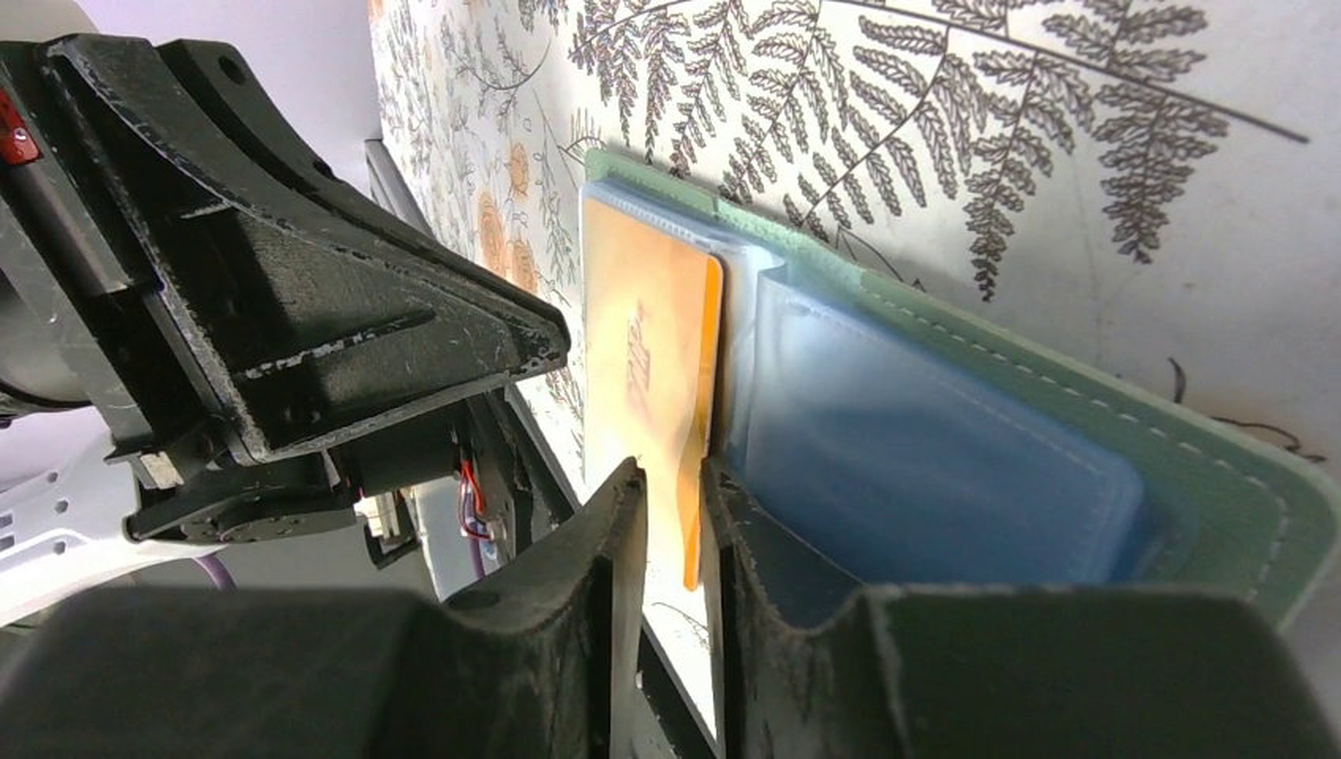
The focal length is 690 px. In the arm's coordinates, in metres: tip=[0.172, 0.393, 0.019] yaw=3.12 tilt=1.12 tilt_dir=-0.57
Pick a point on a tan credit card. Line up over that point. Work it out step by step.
Tan credit card: at (653, 277)
Going straight down, the gripper lands at: (690, 466)
Gap right in the image ≈ -0.012 m
Gap up in the image ≈ 0.040 m
Image right, in the arm's axes = (cos(yaw), sin(yaw)) = (cos(3.12), sin(3.12)) = (-1.000, 0.022)
Image up, in the arm's axes = (-sin(yaw), cos(yaw)) = (-0.022, -1.000)
Move = gap right × image right + gap up × image up = -0.012 × (-1.000, 0.022) + 0.040 × (-0.022, -1.000) = (0.011, -0.040) m
New position = tip + move = (0.172, 0.393) + (0.011, -0.040) = (0.183, 0.353) m
Distance to move = √(0.011² + (-0.040)²) = 0.041 m
Lined up already (within 0.02 m)? 0.041 ≥ 0.02, so no
